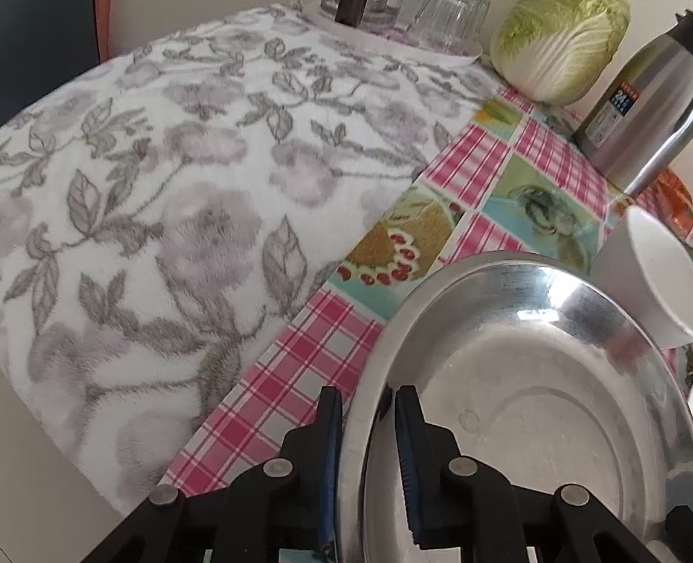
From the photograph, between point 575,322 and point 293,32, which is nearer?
point 575,322

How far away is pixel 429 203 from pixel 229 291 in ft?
0.48

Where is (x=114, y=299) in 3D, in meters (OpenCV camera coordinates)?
(-0.119, 0.008, 0.164)

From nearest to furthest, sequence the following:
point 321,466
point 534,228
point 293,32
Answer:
point 321,466 < point 534,228 < point 293,32

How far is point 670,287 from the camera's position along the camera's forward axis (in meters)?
0.23

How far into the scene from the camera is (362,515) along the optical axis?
8.4 cm

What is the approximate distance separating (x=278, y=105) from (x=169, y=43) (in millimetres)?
189

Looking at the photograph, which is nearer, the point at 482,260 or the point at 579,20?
the point at 482,260

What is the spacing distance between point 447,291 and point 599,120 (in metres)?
0.41

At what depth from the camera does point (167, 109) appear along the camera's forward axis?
248 millimetres

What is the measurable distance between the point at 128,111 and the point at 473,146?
0.978ft

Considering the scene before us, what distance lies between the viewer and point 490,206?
0.27 m

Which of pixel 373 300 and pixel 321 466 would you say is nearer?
pixel 321 466

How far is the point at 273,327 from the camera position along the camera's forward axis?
6.99 inches

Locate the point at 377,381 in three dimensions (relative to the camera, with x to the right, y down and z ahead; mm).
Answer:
(9, 30, 109)

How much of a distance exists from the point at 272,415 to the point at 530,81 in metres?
0.48

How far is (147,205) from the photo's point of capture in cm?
19.8

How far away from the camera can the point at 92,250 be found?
0.570 ft

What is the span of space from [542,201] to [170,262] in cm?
29.5

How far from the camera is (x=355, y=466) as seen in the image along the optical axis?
9.1cm

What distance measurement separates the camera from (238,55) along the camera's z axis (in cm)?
31.3

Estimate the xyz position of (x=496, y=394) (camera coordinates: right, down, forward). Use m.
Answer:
(0.072, 0.054, 0.161)

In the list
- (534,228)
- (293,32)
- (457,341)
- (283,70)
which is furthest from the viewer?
(293,32)
